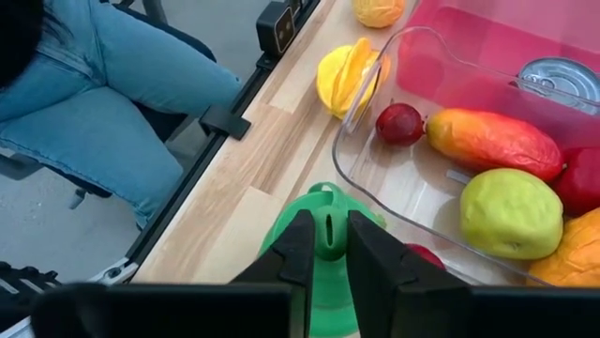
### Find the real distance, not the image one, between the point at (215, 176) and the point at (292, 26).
21.9 centimeters

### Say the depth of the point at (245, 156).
34.9 centimeters

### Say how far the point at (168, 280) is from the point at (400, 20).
43.1 centimeters

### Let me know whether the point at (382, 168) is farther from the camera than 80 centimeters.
No

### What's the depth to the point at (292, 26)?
39.5 centimeters

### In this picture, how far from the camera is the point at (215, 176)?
34.1 centimeters

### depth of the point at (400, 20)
41.8 centimeters

